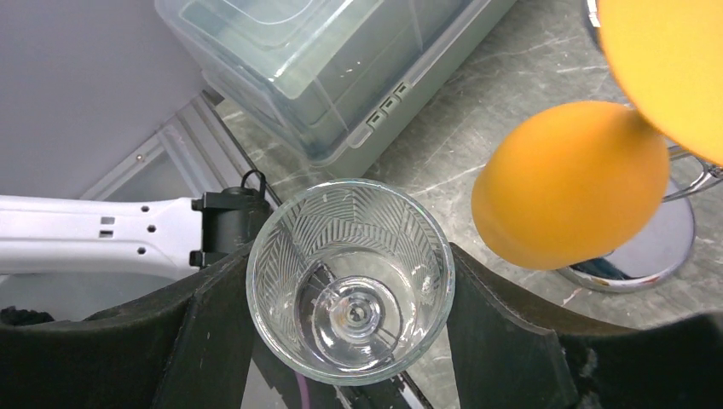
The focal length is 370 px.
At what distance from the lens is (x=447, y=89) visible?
47.7 cm

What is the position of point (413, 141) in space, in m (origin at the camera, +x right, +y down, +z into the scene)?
(0.057, -0.078, 0.465)

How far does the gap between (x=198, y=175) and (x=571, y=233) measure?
48.9 cm

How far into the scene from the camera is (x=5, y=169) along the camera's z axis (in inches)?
18.09

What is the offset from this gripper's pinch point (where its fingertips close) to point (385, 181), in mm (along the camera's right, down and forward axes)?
(27, -45, 307)

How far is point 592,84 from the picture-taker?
0.435 metres

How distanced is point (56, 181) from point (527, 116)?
636mm

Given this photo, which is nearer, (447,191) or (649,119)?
(649,119)

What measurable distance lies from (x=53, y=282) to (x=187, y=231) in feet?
1.254

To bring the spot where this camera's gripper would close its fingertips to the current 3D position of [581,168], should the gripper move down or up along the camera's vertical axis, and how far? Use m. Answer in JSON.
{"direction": "up", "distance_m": 0.032}

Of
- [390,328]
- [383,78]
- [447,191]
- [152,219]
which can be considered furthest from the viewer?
[447,191]

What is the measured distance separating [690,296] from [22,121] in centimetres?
74.6

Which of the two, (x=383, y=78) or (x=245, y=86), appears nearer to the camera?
(x=245, y=86)

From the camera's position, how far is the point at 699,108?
0.249 feet

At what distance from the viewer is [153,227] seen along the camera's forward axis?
292mm

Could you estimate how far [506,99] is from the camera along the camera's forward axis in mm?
454

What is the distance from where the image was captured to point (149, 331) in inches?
2.66

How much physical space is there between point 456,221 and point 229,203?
0.243m

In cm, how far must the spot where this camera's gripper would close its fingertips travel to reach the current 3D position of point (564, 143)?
9.7

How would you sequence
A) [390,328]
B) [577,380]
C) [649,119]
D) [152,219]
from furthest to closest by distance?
[152,219] → [390,328] → [649,119] → [577,380]

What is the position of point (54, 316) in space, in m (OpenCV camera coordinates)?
(-0.430, 0.156, 0.501)

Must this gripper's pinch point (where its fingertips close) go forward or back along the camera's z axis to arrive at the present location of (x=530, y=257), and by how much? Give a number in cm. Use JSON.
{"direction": "forward", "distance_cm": 5.4}

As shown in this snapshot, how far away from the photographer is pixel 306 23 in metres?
0.280

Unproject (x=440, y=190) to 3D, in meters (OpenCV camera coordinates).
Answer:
(0.085, -0.015, 0.437)

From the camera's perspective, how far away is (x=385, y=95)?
1.180ft

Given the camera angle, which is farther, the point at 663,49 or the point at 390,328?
the point at 390,328

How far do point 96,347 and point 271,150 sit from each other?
47.5cm
